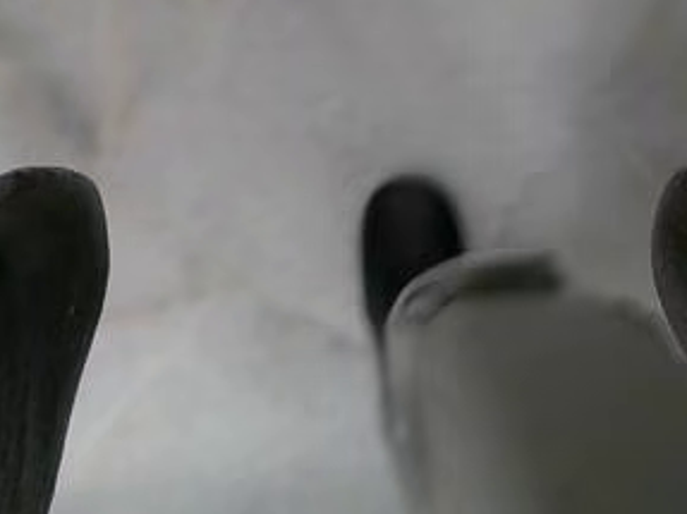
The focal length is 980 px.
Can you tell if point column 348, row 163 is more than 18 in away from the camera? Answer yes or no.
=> Yes.
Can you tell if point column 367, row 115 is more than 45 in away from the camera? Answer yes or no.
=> No.
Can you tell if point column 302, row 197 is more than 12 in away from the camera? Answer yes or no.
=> Yes.
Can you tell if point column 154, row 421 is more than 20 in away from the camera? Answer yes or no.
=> Yes.
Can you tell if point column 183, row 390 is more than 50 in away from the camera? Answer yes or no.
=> No.
